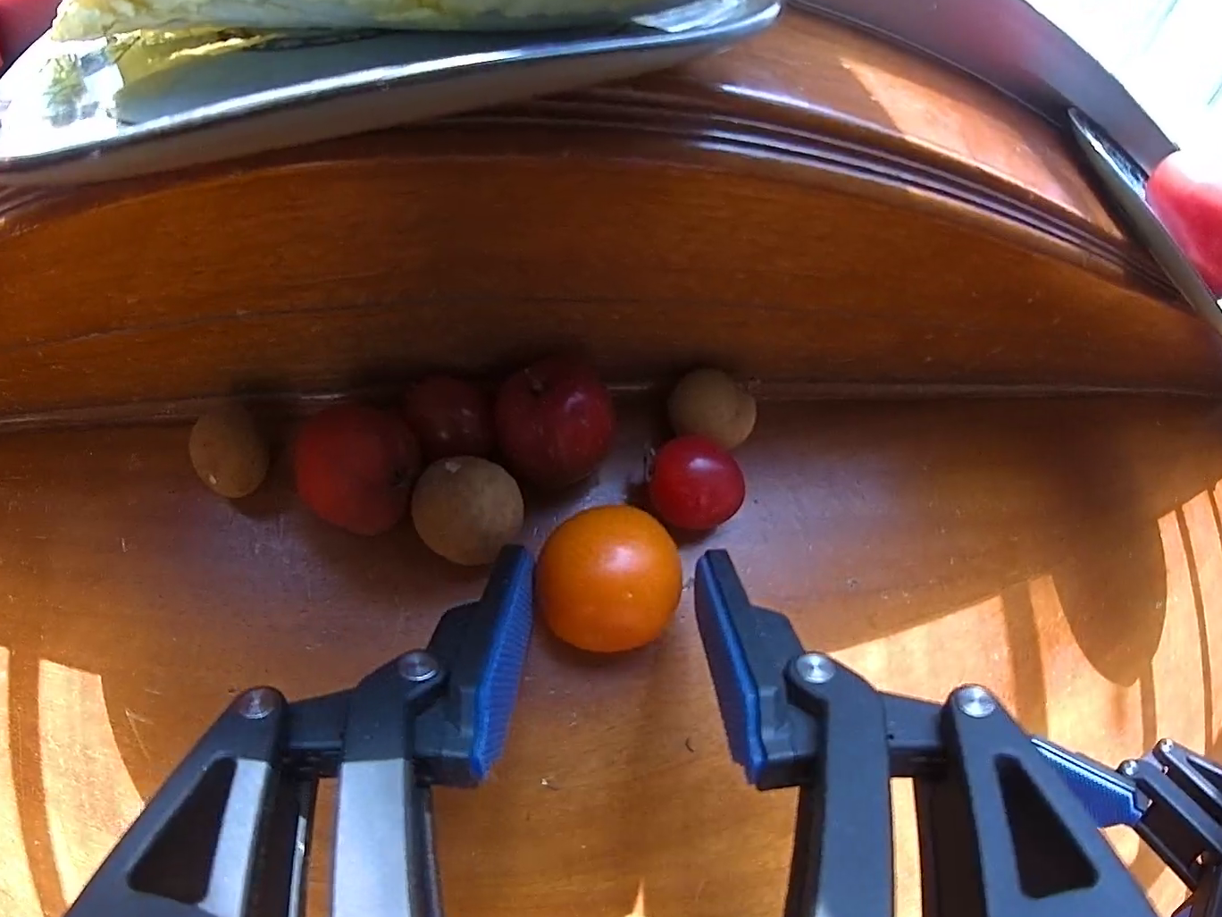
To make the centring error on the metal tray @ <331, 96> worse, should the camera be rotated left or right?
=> right
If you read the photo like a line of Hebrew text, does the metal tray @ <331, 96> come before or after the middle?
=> after
